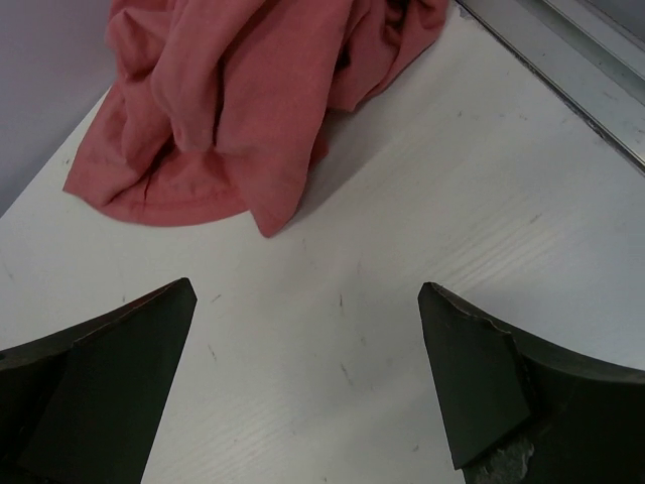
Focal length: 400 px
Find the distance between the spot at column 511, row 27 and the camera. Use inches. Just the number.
8.9
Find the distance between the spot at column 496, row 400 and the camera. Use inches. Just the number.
3.5
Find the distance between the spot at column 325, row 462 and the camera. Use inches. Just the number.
9.5
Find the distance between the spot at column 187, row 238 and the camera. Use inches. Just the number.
12.0
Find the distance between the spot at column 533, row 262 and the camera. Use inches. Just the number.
8.1
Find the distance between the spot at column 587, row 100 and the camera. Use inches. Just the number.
8.1
